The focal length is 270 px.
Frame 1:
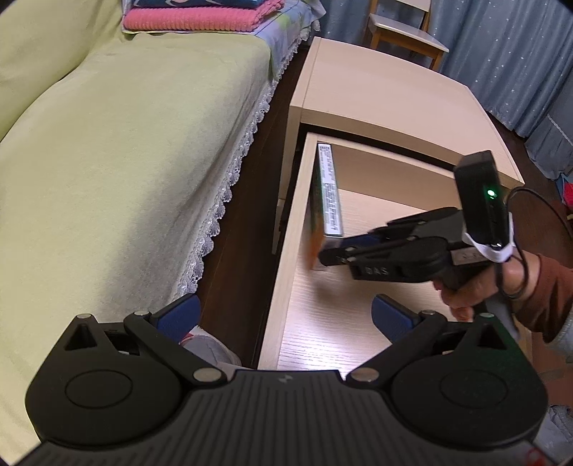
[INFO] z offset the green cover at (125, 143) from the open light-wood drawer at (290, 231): 7.7 cm
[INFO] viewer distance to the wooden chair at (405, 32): 92.2 cm
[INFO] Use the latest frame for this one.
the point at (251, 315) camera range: 65.3 cm
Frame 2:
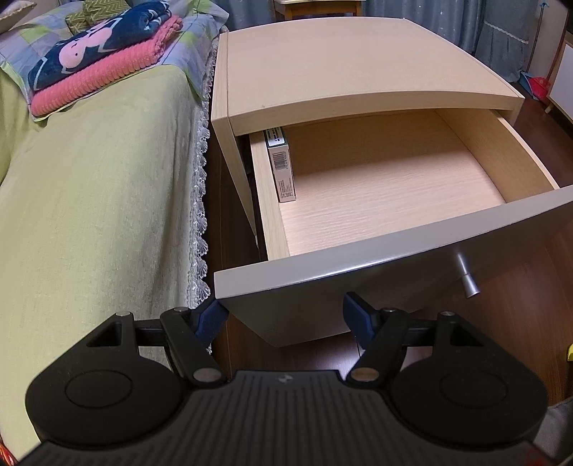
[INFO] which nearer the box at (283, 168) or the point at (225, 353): The box at (283, 168)
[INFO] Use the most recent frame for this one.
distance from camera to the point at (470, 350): 6.1 cm
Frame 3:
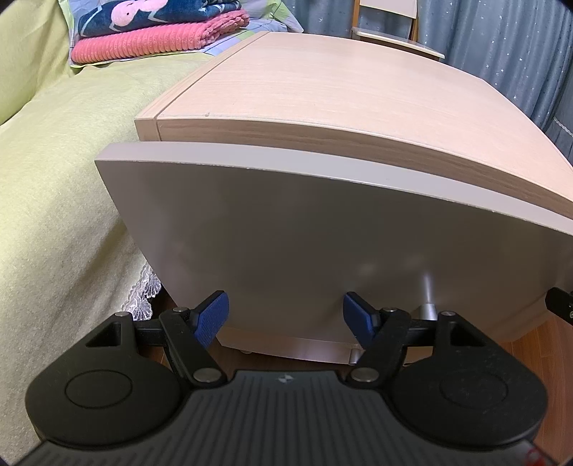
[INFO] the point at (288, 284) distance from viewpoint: 14.5 cm
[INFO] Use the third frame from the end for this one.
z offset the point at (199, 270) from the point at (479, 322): 46.0 cm
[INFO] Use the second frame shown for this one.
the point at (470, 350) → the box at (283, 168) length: 23.9 cm
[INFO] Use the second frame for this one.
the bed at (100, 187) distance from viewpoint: 30.1 cm
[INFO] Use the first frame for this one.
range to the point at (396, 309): 11.2 cm
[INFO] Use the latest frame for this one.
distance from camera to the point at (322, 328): 18.2 cm
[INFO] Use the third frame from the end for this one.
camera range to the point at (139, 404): 4.4 cm
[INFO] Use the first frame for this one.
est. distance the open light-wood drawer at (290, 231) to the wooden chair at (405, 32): 130.2 cm
